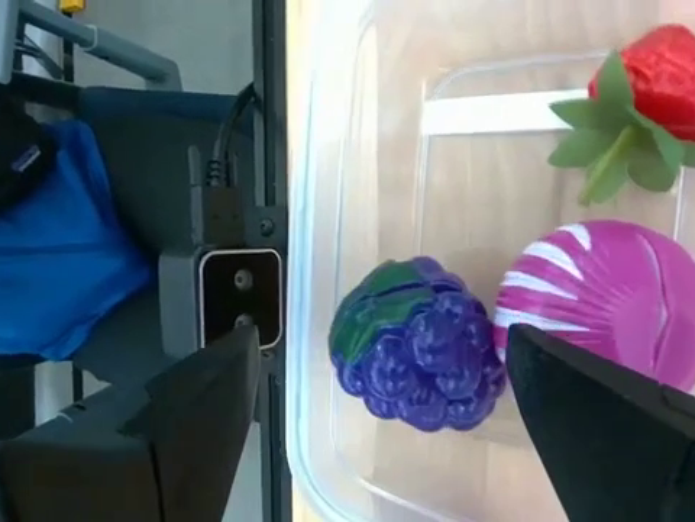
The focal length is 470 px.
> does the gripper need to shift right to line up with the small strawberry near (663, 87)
Yes
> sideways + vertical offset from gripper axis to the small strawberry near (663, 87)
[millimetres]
Move the gripper 68 mm right and 56 mm up.
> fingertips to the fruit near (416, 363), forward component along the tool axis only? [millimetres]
14 mm or so.
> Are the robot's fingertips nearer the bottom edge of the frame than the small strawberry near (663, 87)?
Yes.
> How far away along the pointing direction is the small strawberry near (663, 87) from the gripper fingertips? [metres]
Roughly 0.024 m.
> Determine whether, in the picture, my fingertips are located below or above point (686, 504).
The fingertips appear above point (686, 504) in the picture.
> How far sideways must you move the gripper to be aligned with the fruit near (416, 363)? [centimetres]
1.1 cm right, approximately.
